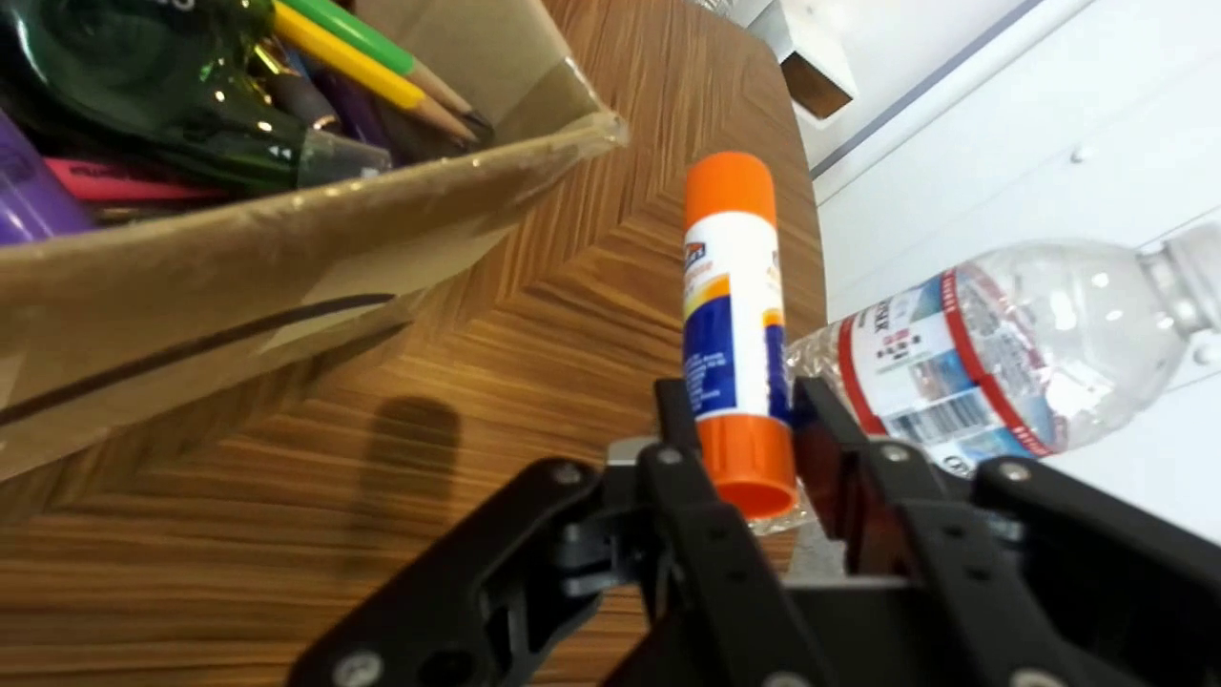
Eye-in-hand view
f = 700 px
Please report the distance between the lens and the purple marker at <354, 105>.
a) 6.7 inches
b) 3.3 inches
a

